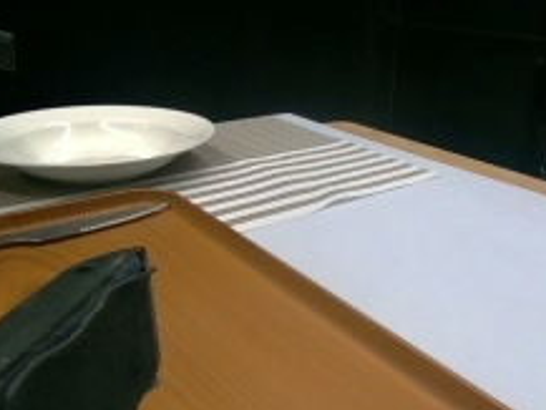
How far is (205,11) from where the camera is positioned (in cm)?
97.3

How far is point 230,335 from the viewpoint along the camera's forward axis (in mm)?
284

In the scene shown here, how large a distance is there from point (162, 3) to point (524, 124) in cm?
123.6

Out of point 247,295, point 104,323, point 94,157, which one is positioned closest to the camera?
point 104,323

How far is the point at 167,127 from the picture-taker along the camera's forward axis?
0.617 m

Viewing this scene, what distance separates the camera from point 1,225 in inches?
16.13

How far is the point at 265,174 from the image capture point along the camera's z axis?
540 mm

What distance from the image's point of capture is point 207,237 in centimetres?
39.5

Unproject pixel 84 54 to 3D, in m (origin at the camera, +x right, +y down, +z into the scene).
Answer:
(-0.270, -0.220, 0.864)

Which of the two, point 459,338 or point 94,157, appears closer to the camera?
point 459,338

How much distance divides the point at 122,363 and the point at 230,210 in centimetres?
37.1

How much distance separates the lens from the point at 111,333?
0.257 ft

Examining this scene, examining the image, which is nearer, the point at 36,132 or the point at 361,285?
the point at 361,285

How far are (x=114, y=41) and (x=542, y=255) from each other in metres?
0.728

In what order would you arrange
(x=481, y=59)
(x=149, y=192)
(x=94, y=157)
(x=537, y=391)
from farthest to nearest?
(x=481, y=59)
(x=94, y=157)
(x=149, y=192)
(x=537, y=391)

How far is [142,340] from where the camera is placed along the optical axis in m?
0.086

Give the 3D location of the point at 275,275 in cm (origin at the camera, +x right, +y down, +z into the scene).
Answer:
(0.2, 4.3, 33.2)

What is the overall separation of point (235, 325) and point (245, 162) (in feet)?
0.989

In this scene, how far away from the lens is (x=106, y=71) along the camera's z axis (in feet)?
2.919

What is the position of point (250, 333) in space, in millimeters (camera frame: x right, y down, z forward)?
(-11, 66, 285)

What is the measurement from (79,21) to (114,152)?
0.354 metres

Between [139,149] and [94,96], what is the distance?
0.338m
